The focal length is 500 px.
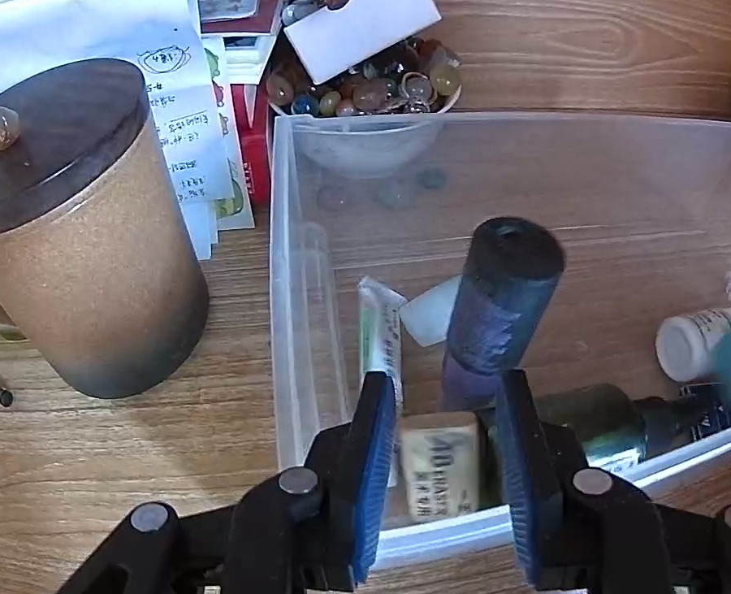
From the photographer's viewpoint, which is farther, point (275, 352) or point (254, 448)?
point (254, 448)

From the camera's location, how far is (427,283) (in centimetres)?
23.7

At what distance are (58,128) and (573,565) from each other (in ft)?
0.56

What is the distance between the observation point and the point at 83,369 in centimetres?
17.5

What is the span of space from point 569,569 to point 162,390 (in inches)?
7.25

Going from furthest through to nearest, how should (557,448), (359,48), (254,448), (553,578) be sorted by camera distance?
1. (359,48)
2. (254,448)
3. (557,448)
4. (553,578)

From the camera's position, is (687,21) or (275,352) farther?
(687,21)

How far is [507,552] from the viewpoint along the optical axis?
159 mm

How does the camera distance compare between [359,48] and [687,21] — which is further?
[687,21]

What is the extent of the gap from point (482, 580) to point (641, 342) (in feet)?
0.44

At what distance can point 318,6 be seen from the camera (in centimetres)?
20.8

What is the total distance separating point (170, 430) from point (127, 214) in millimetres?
93

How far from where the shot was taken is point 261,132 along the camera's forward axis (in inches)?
8.97

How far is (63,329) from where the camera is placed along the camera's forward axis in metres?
0.16

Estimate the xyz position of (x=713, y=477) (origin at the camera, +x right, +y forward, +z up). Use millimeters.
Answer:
(144, 166, -82)

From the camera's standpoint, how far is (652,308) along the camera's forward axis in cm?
22.3

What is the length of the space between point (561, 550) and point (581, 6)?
1.119 ft

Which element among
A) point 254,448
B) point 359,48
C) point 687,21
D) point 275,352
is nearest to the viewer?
point 275,352

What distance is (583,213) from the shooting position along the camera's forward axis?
25.7cm

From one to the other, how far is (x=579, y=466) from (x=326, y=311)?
0.513ft

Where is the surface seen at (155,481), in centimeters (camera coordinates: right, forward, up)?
(-8.6, 17.8, -7.3)

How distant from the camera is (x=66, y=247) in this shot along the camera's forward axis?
0.13 m

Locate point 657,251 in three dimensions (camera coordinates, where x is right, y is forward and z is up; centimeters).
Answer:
(16.4, 24.7, 2.4)
